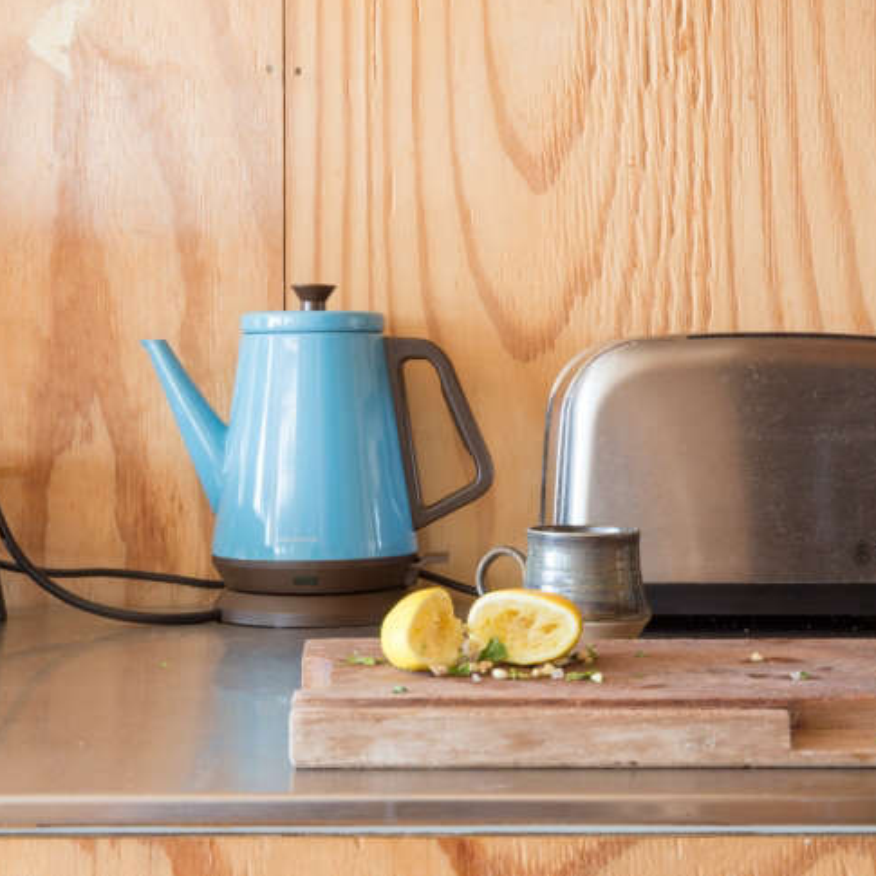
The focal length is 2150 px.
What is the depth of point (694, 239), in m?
1.614
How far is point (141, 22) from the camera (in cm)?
160.2
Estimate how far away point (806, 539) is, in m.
1.444
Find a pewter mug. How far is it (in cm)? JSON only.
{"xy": [582, 569], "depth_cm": 127.5}
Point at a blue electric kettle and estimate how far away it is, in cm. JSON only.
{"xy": [316, 465], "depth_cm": 147.3}
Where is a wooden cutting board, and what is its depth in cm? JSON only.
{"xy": [685, 710], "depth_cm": 112.2}
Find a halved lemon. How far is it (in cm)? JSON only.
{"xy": [526, 624], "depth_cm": 120.8}
